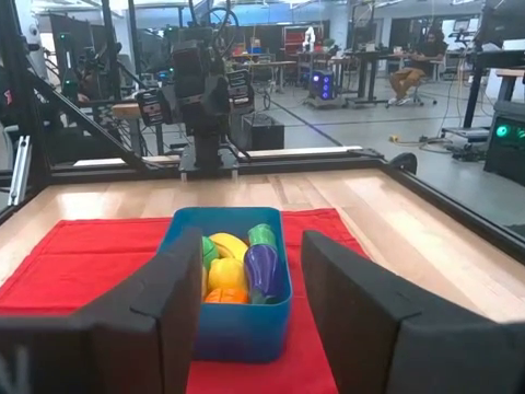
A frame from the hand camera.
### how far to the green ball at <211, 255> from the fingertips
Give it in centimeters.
Roughly 28.8 centimeters.

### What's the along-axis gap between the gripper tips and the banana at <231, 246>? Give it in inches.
Roughly 10.5 inches.

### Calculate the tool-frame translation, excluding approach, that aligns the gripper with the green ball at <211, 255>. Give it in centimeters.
1.7 centimeters left, then 14.5 centimeters down.

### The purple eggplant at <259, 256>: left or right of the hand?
Right.

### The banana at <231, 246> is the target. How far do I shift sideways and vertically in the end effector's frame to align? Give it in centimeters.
0.6 centimeters right, then 14.5 centimeters down.

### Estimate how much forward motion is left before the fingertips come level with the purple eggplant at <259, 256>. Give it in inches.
Roughly 7.8 inches.

